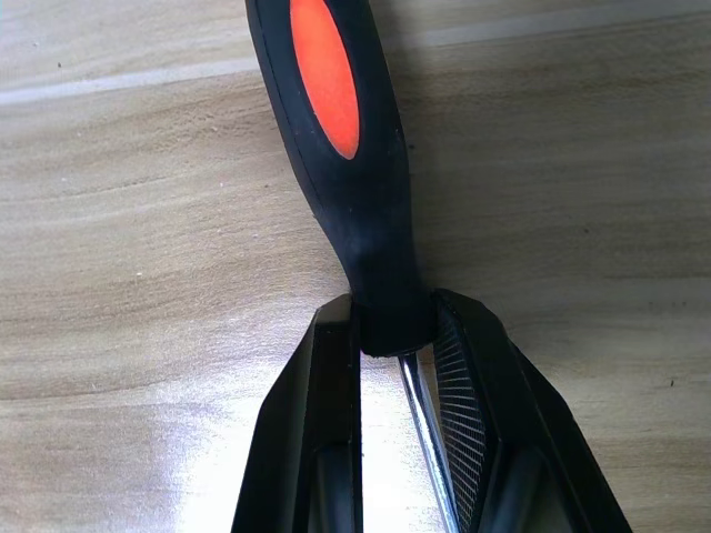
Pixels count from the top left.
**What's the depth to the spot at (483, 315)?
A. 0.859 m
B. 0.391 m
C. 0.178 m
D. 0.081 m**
D.

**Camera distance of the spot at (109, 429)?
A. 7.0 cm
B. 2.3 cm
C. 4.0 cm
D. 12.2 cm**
D.

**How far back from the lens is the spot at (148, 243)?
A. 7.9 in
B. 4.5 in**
B.

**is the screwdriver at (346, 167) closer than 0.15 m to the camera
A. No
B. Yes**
B.

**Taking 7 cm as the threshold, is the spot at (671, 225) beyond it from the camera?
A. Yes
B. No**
A.

